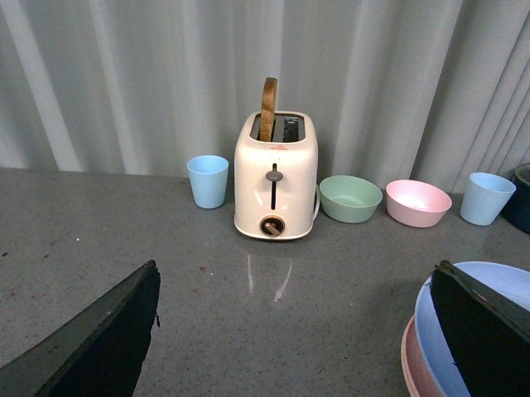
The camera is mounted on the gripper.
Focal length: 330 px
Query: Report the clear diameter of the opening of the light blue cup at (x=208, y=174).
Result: approximately 71 mm
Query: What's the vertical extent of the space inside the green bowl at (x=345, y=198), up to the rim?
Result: approximately 37 mm
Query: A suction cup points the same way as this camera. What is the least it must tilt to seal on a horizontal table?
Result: approximately 59 degrees
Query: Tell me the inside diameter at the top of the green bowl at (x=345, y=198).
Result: approximately 113 mm
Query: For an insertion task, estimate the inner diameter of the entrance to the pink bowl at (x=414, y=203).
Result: approximately 109 mm
